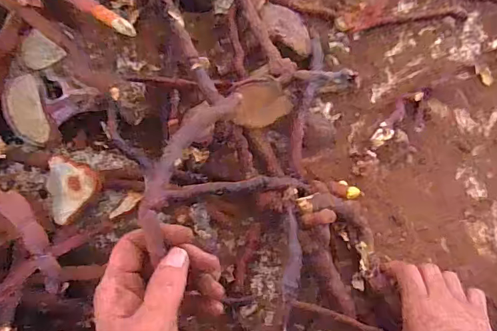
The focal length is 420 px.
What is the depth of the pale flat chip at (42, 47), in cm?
39.2
